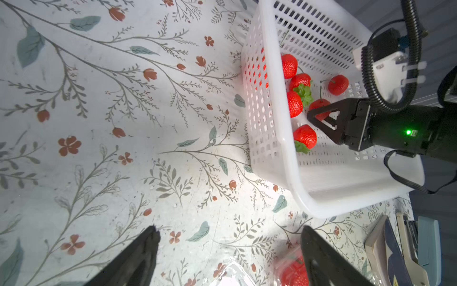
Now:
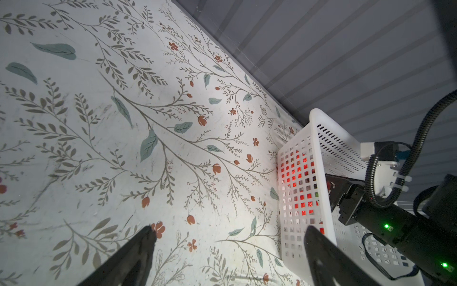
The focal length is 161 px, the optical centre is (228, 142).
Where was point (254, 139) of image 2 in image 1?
[207, 38]
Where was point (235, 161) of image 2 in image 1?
[179, 66]
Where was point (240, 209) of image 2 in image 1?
[191, 119]
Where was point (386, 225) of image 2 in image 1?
moved
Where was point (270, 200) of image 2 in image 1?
[235, 108]
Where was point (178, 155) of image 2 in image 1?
[84, 60]
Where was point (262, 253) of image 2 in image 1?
[227, 162]
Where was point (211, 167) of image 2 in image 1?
[142, 73]
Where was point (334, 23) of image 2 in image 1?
out of view
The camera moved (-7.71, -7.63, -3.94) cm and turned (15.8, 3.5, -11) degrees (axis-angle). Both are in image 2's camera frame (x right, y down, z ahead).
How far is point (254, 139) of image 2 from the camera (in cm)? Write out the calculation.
Same point in image 1: (207, 38)
Lens distortion: small, but non-square pixels can throw off triangulation
Estimated depth ≈ 31.3 cm
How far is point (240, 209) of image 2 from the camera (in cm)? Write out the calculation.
Same point in image 1: (191, 119)
Lens distortion: small
Corrected for the turn = (191, 119) rotated by (-15.8, -3.5, 11) degrees = (182, 156)
Disparity in x = 182 − 240 = -58 px
Pixels from centre = 182 − 228 = -46 px
Depth = (focal length × move right − pixels from centre × move ahead) ÷ disparity = (161 × (-7.71) − (-46) × (-3.94)) ÷ (-58) = (-1241.31 − 181.24) ÷ (-58) = -1422.55 ÷ (-58) = 24.5 cm
